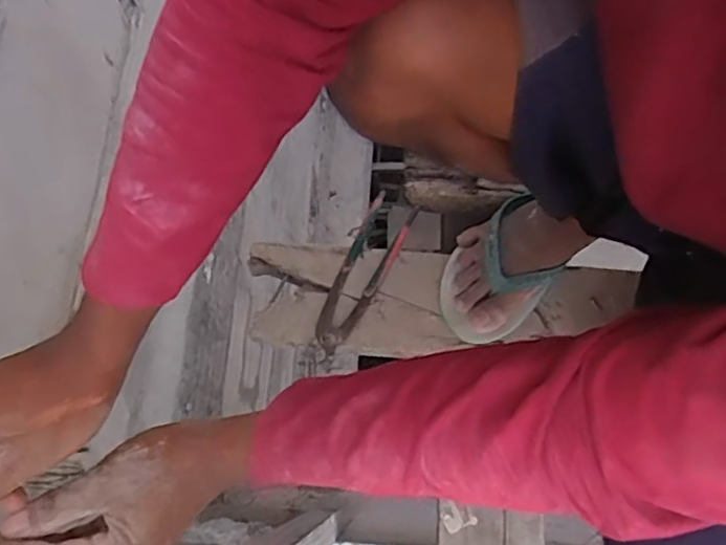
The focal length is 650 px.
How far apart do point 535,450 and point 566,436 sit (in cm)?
1.9

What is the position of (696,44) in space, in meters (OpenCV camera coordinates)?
(0.138, -0.094, 0.270)

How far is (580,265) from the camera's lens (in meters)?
0.746

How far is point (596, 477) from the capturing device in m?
0.329

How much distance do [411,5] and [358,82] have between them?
0.054 metres

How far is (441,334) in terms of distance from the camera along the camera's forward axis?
2.426 ft

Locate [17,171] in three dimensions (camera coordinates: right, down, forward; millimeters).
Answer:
(-271, -79, 509)

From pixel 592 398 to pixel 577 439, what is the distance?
0.076 feet

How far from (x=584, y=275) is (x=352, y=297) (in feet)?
0.882

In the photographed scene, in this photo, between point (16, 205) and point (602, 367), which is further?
point (16, 205)

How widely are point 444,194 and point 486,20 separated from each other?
432 mm

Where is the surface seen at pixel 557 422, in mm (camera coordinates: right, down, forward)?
(102, 79, 340)

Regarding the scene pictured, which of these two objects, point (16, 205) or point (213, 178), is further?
point (16, 205)

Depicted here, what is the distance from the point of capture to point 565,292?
75.2 cm

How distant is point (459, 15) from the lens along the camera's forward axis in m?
0.359

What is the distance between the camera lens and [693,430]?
10.78 inches

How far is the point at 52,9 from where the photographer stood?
542mm

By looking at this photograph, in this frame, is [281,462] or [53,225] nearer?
[281,462]

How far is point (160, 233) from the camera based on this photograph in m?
0.370

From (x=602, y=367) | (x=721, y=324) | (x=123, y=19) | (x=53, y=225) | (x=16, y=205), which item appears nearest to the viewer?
(x=721, y=324)

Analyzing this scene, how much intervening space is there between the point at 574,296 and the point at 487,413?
1.402 feet

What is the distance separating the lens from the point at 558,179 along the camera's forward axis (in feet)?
1.527

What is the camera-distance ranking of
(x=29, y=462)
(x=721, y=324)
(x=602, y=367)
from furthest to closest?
(x=29, y=462), (x=602, y=367), (x=721, y=324)
